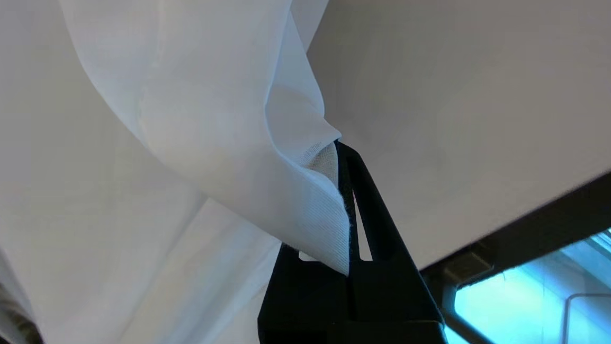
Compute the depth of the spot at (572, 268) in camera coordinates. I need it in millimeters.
around 1929mm

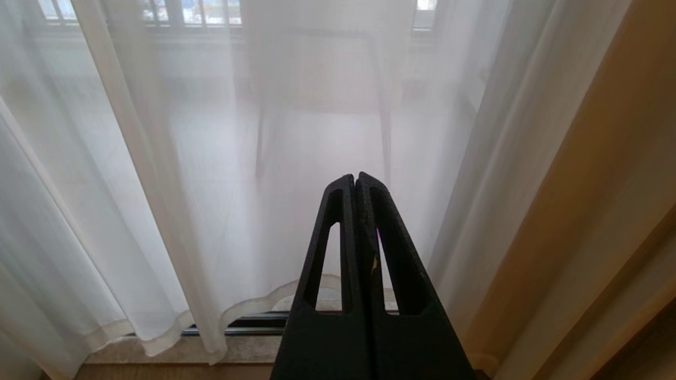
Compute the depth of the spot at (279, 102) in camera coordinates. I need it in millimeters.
around 660mm

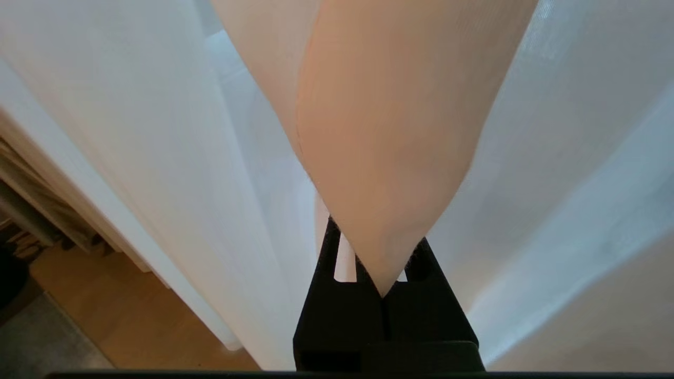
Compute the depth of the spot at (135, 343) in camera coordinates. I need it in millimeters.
around 1186mm

